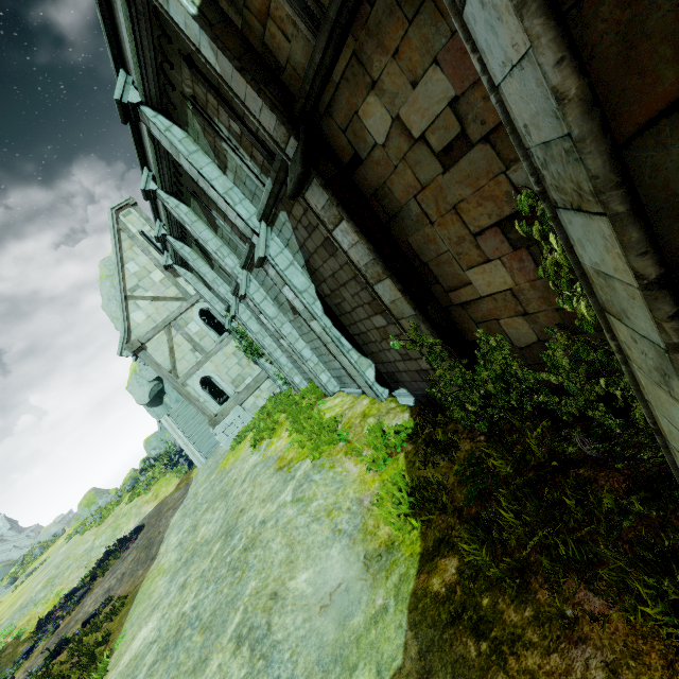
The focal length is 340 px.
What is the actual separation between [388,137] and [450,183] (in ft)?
3.38

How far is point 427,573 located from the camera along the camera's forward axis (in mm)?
4492

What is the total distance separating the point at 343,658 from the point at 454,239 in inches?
225

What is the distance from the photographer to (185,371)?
59.6ft

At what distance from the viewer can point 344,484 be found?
7449mm

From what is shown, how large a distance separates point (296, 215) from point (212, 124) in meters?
2.53

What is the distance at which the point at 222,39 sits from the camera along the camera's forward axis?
15.9ft

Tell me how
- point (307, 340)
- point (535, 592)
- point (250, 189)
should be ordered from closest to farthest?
point (535, 592)
point (250, 189)
point (307, 340)

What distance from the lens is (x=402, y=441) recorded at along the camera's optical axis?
24.0ft

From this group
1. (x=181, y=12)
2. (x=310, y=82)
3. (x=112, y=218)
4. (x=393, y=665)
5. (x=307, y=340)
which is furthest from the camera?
(x=112, y=218)

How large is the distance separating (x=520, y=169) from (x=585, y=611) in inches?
165

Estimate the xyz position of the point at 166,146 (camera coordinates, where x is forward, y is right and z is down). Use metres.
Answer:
(8.30, -4.24, -4.71)

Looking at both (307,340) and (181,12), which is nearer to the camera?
(181,12)

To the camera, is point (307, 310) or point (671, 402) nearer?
point (671, 402)

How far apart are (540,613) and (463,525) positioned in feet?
4.57

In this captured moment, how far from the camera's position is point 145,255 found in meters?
18.1

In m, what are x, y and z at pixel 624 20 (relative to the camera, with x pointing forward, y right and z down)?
(1.23, 1.04, -1.16)

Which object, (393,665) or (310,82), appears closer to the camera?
(393,665)

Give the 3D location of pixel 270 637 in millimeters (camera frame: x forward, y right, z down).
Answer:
(5227, -1070, 4581)

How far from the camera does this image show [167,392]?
1287 inches

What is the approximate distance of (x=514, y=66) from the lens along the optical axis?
1585 mm

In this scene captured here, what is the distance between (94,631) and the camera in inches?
447

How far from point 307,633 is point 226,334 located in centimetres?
1597
